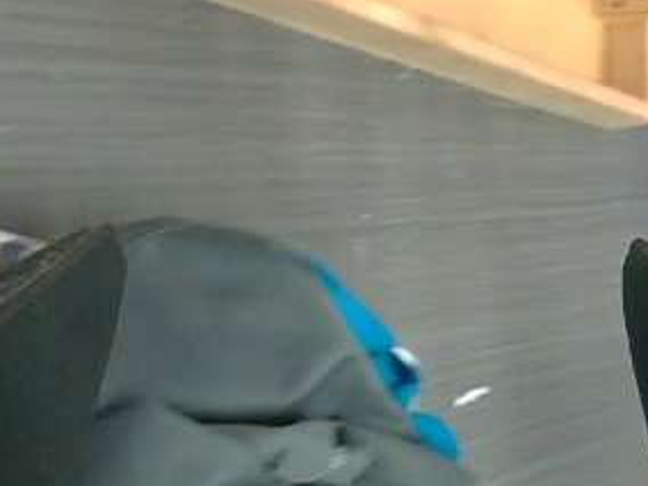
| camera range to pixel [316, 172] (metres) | 0.604 |
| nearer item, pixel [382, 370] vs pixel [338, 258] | pixel [382, 370] |
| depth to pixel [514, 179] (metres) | 0.723 |
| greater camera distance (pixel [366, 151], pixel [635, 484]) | pixel [635, 484] |
